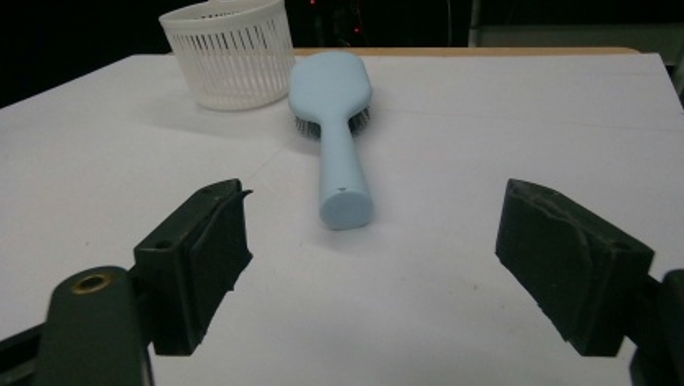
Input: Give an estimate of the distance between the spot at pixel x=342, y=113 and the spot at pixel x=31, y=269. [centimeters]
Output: 23.0 centimeters
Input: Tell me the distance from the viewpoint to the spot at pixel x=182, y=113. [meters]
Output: 0.396 meters
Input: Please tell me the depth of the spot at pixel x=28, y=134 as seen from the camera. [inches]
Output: 16.2 inches
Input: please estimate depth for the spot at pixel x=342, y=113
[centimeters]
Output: 27.1 centimeters
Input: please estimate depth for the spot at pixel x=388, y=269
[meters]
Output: 0.186 meters
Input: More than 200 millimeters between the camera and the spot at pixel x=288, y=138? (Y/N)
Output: Y
